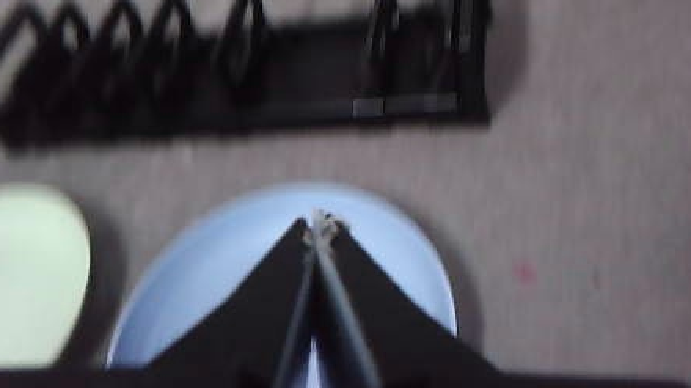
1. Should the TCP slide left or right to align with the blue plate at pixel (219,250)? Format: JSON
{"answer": "left"}
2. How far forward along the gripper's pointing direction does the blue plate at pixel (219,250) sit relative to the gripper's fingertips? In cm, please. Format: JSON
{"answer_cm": 27.1}
